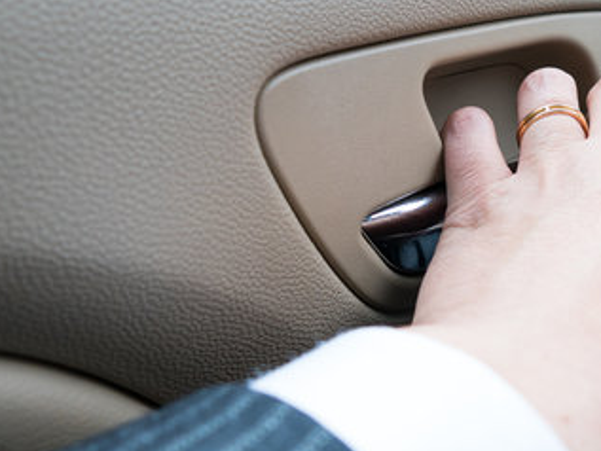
1. What is the true length of the gold ring near (550,112), not its size in pixels? Roughly is fine.
23mm.
